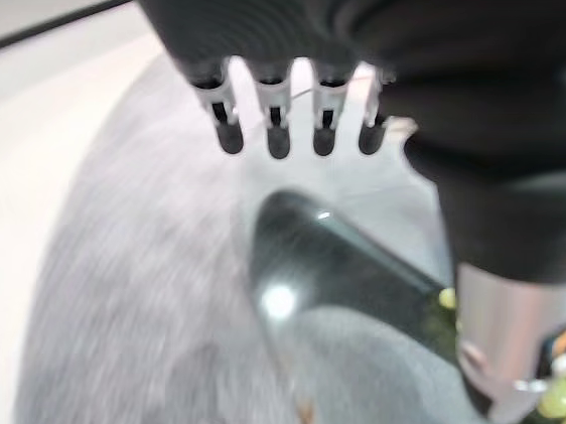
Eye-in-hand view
depth of the spot at (471, 274) = 6.5 cm
farther item, the spot at (431, 122) vs the spot at (339, 364) = the spot at (339, 364)
closer to viewer the spot at (304, 106) vs the spot at (275, 47) = the spot at (275, 47)
the spot at (328, 6) camera distance = 5.0 cm
lens-to-spot at (415, 310) distance = 31.1 cm
